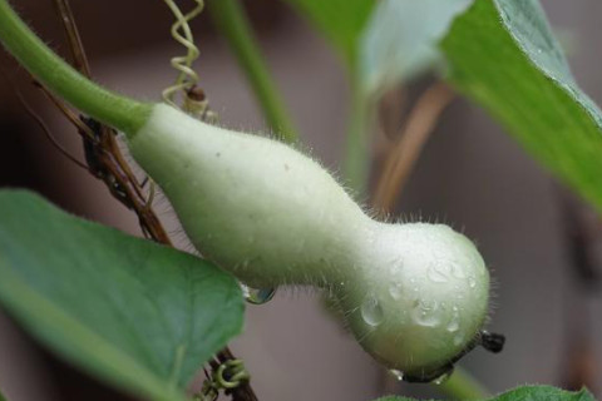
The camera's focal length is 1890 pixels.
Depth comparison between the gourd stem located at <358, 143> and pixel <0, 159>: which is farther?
pixel <0, 159>
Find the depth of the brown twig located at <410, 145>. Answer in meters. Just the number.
0.598
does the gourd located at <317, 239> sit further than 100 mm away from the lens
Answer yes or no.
Yes.
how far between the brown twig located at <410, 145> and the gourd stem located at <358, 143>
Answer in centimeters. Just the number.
3.6
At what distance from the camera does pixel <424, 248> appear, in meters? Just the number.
0.377
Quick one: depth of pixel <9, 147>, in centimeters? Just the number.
72.6
